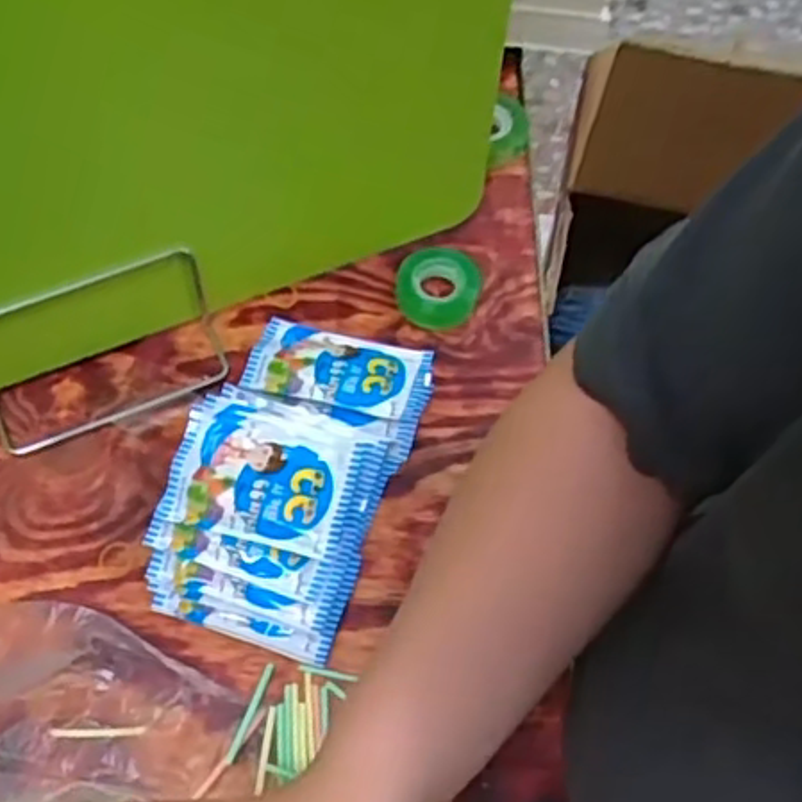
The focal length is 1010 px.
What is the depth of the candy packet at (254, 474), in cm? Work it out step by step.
Opposite edges: (175, 453), (378, 501)
Real span ≈ 11.7 cm
Apparent span = sqrt((378 - 175)^2 + (501 - 453)^2) = 209 px
Distance from the camera = focal length * real span / apparent span = 1010 * 11.7 / 209 = 56.5 cm
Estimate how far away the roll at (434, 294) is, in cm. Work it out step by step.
Opposite edges: (395, 288), (482, 288)
Real span ≈ 5.5 cm
Apparent span = 482 - 395 = 87 px
Distance from the camera = focal length * real span / apparent span = 1010 * 5.5 / 87 = 63.9 cm
